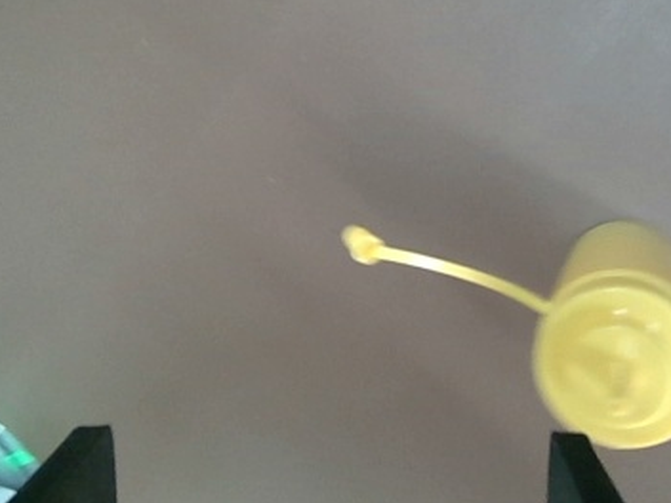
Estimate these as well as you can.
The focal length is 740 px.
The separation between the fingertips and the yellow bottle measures 13 cm.
